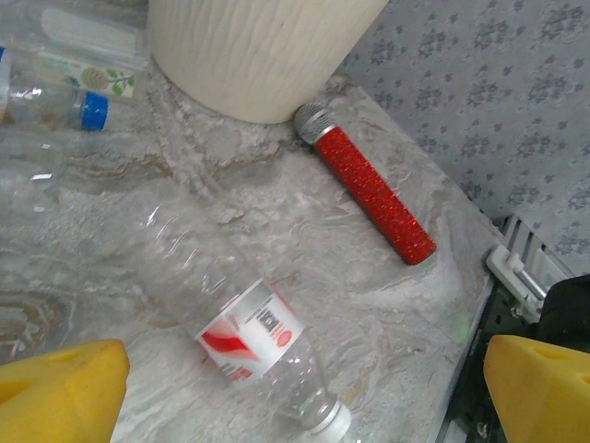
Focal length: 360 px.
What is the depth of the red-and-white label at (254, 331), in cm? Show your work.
True size ≈ 6.1 cm
Edge pixels: (219, 365), (286, 303)
Size in the image = √((286 - 219)² + (365 - 303)²) = 91 px
Distance from the camera = focal length × true size / size in the image = 360 × 6.1 / 91 = 24.1 cm
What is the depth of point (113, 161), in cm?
32.0
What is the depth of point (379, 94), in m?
0.675
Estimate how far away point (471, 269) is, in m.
0.490
